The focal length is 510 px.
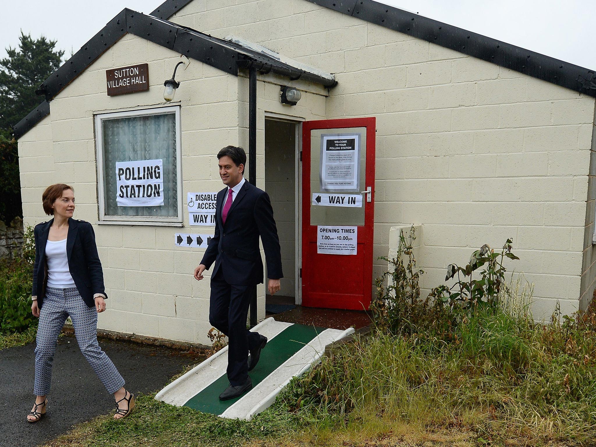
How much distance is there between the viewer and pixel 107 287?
6.63m

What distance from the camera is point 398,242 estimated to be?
5566mm

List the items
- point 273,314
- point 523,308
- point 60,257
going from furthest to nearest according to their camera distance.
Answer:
point 273,314
point 523,308
point 60,257

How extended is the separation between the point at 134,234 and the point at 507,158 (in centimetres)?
448

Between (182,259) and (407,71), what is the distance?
139 inches

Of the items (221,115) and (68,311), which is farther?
(221,115)

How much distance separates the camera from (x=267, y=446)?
146 inches

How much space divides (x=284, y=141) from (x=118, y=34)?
8.45ft

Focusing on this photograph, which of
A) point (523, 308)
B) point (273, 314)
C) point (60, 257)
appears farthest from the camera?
point (273, 314)

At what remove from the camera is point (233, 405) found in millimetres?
4277

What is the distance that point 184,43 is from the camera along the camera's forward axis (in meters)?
5.75

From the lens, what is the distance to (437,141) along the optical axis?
6.16 metres

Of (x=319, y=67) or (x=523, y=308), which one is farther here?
(x=319, y=67)

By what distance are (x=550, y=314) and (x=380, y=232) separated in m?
2.13

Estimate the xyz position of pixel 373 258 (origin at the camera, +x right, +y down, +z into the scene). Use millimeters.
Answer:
(950, 443, 6500)

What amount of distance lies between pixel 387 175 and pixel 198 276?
300 centimetres

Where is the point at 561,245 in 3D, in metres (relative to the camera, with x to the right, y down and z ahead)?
(2.85, 0.23, 5.57)

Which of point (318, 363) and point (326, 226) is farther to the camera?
point (326, 226)

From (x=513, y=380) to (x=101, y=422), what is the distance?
3383 mm

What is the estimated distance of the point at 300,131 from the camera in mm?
6527

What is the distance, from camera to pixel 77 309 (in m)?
4.17

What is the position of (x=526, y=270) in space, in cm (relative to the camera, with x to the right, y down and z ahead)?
(255, 52, 575)

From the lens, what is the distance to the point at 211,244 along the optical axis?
4.54 m
